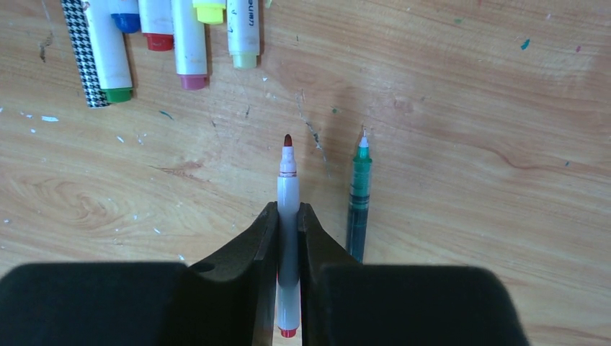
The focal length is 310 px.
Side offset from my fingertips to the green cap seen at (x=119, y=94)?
left 8.0 centimeters
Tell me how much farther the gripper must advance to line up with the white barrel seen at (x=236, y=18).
4.4 centimeters
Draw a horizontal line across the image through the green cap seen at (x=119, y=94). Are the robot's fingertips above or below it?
below
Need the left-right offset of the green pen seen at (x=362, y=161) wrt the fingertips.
right 3.3 centimeters
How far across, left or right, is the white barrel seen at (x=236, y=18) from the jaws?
left 2.0 centimeters
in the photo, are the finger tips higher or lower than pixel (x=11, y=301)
higher
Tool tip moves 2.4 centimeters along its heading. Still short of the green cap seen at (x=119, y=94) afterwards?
yep
